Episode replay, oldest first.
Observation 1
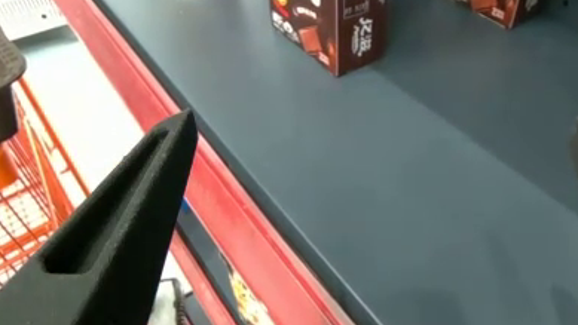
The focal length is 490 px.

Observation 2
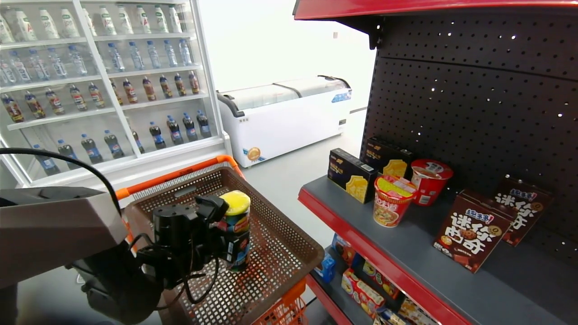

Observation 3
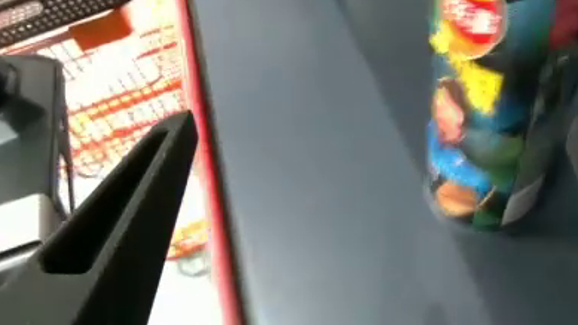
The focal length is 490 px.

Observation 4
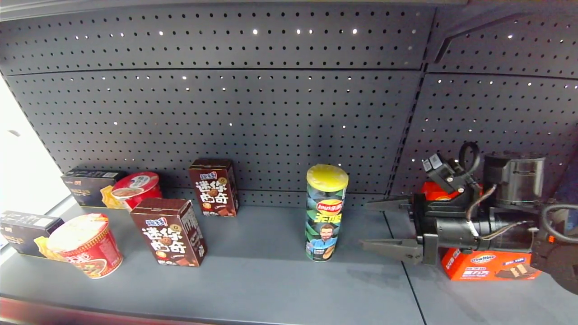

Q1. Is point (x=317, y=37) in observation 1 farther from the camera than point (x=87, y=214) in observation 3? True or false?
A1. true

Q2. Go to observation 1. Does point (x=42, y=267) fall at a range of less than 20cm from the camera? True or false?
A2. true

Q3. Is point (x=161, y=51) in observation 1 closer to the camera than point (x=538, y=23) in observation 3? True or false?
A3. false

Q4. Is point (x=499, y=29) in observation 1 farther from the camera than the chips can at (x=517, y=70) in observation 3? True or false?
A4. true

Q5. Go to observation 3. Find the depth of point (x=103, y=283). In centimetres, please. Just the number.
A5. 8.1

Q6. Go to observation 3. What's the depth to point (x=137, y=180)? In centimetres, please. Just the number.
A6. 10.3

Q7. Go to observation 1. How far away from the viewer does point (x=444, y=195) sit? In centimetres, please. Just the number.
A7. 23.9

